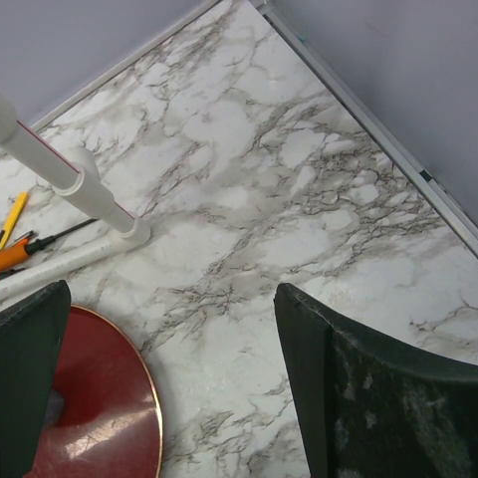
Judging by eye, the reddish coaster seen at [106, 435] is 17.7 inches from the camera.
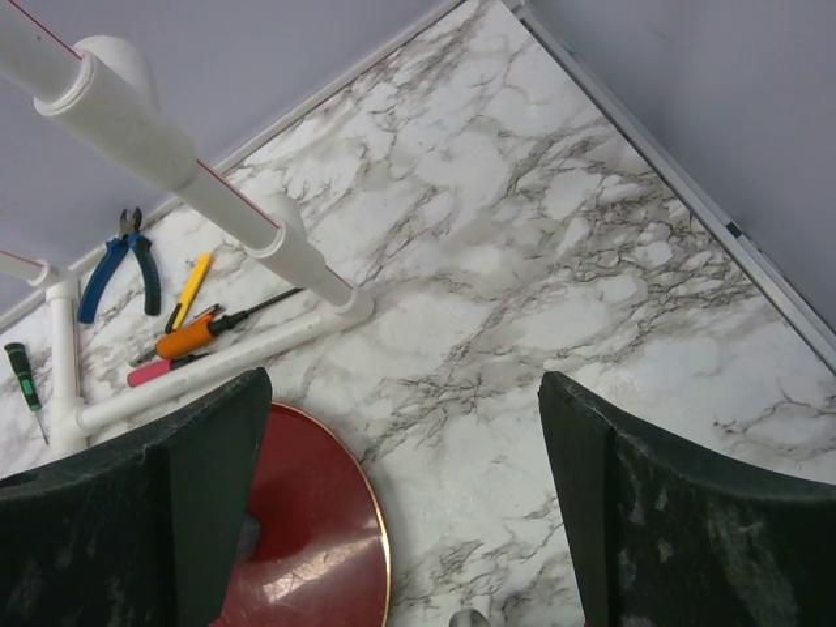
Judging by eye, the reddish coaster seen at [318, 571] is 17.7 inches from the camera.
